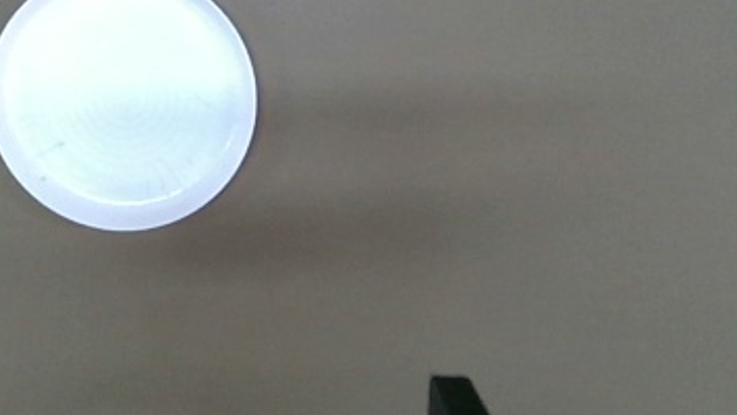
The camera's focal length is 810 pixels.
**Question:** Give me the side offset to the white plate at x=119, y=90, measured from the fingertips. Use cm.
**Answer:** 7.7 left

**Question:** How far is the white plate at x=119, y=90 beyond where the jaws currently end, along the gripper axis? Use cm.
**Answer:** 39.6

